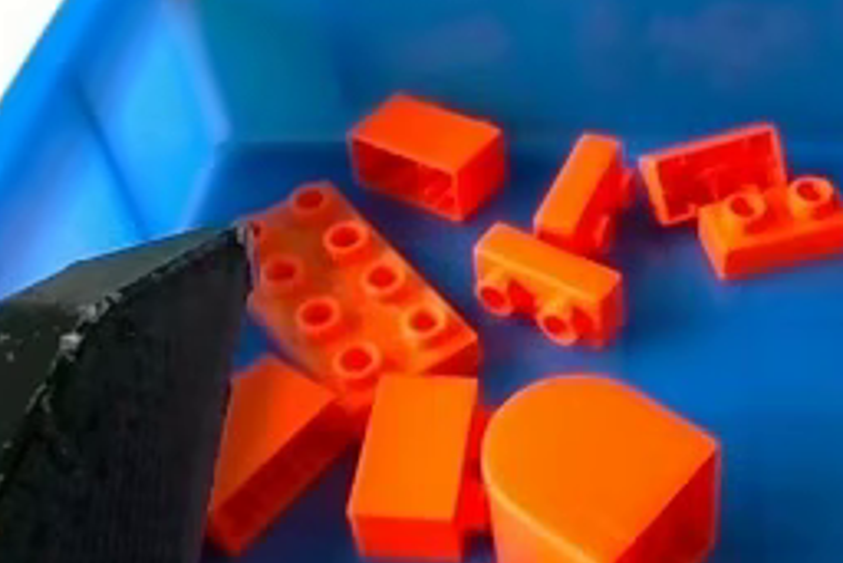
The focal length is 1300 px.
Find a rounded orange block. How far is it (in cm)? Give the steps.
Position in the image: (600, 482)
Endpoints: (484, 439), (705, 549)
Size in the image = √((705 − 484)² + (549 − 439)²) = 247 px
Actual size ≈ 4.3 cm
Depth = focal length × actual size ÷ size in the image = 1300 × 4.3 ÷ 247 = 22.6 cm
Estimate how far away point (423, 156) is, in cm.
28.8
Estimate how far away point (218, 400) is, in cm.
8.9
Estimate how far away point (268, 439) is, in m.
0.229
